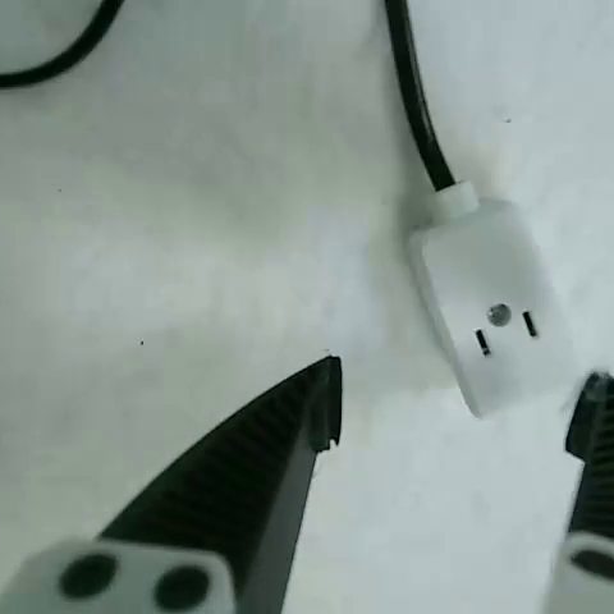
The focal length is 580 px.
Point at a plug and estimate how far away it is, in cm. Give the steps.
Location: (486, 291)
Endpoints: (448, 189), (526, 398)
Size in the image = √((526 - 448)² + (398 - 189)²) = 223 px
Actual size ≈ 5.5 cm
Distance = focal length × actual size / size in the image = 580 × 5.5 / 223 = 14.3 cm
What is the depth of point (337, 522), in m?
0.182
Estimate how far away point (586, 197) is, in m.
0.153
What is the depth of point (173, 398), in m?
0.164
